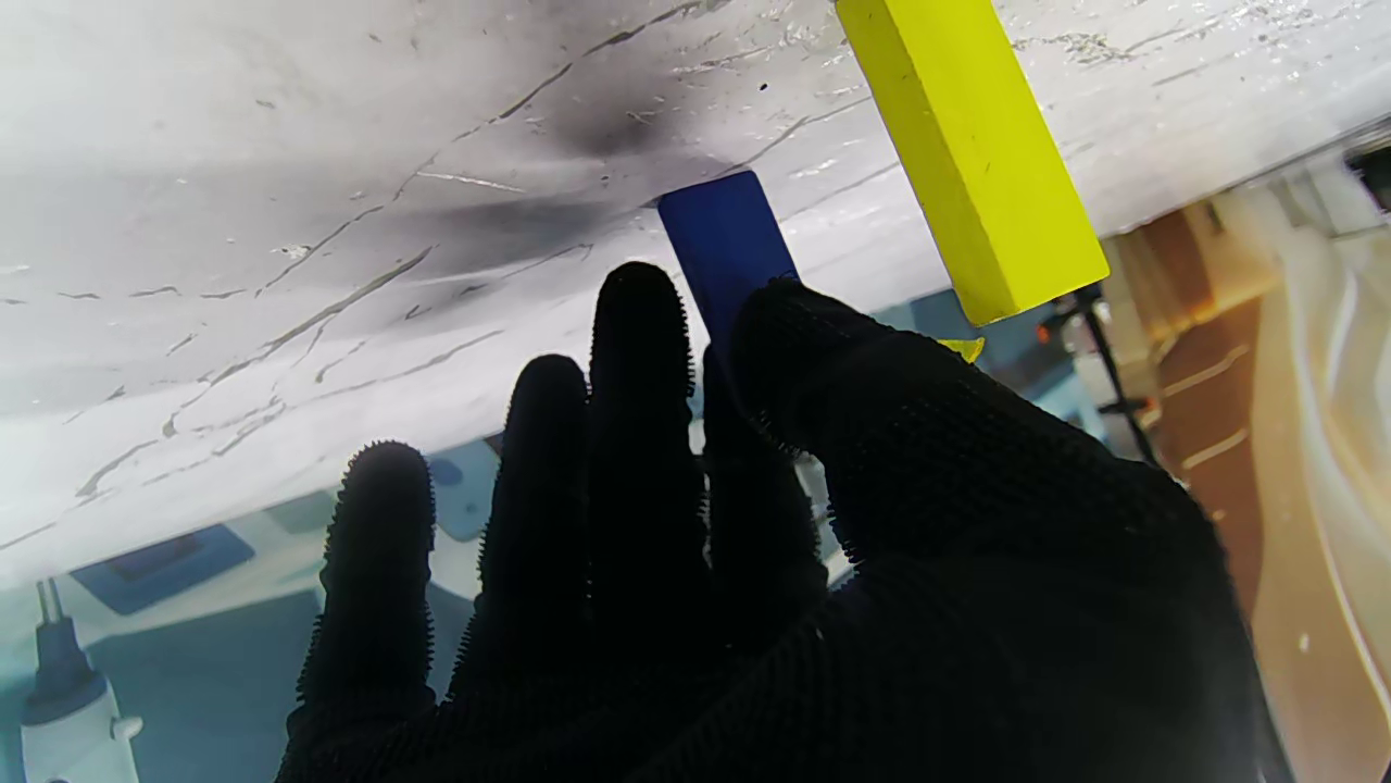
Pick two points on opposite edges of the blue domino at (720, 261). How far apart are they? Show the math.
Actual span ≈ 2.0 cm
Edges: (685, 276), (781, 236)
Apparent span = √((781 - 685)² + (276 - 236)²) = 104 px
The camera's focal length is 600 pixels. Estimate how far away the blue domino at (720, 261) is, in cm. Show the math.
Distance from the camera = focal length × actual span / apparent span = 600 × 2.0 / 104 = 11.5 cm
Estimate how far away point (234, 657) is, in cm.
41.8
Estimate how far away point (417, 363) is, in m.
0.16
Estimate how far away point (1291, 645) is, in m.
1.07
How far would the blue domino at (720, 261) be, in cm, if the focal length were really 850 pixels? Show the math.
Distance from the camera = focal length × actual span / apparent span = 850 × 2.0 / 104 = 16.3 cm
